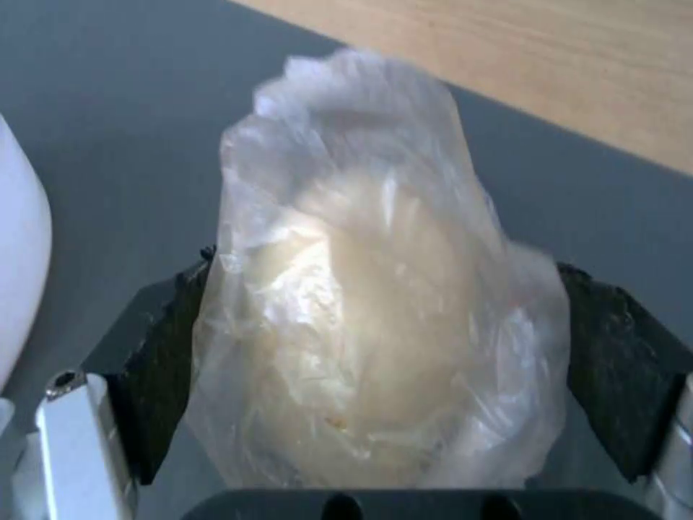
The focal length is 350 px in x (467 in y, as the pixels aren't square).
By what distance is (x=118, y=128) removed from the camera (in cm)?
19.3

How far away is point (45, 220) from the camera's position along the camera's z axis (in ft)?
0.54

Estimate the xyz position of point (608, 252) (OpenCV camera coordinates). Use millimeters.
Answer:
(96, -3, 130)

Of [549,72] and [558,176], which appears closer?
[558,176]

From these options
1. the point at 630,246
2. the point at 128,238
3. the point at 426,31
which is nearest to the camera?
the point at 630,246

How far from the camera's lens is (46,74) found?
0.741 feet

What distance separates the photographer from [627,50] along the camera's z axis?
0.18 m

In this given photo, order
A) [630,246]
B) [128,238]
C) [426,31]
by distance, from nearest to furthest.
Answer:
[630,246]
[128,238]
[426,31]

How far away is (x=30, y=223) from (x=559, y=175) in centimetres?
23.1

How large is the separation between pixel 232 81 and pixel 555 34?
18.1cm

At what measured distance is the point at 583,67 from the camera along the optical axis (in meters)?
0.18

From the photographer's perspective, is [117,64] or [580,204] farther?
[117,64]

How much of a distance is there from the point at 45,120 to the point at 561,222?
0.27 m

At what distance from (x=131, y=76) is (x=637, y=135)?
10.70 inches

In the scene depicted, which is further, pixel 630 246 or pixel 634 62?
pixel 634 62

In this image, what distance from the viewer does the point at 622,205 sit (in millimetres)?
138

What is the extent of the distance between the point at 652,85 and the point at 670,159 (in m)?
0.04

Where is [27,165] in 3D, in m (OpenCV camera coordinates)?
(-0.153, -0.035, 0.166)

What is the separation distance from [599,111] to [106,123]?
0.26 metres

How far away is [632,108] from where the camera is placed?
161mm

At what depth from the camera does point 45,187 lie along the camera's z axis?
0.588ft

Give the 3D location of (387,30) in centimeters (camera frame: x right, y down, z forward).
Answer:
(2.3, -10.3, 20.9)

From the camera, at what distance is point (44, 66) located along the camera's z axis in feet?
0.76
